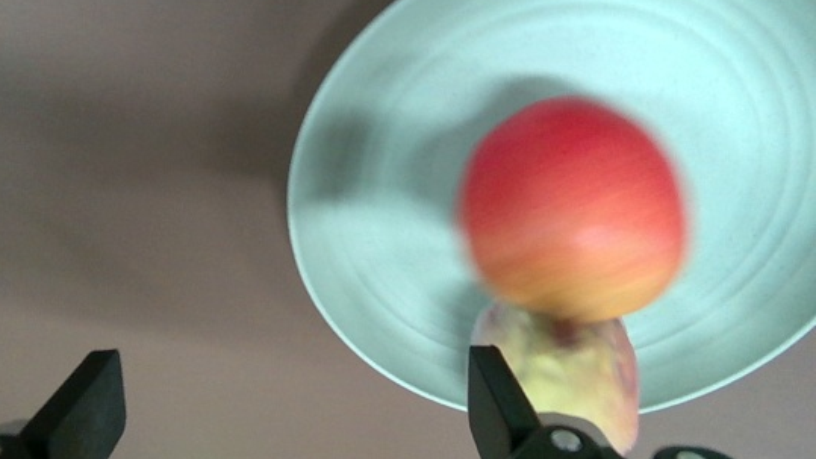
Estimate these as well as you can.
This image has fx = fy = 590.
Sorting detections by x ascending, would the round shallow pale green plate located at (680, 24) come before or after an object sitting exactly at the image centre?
after

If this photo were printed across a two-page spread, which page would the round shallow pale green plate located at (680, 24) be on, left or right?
right

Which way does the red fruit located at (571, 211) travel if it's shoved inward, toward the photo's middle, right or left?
left

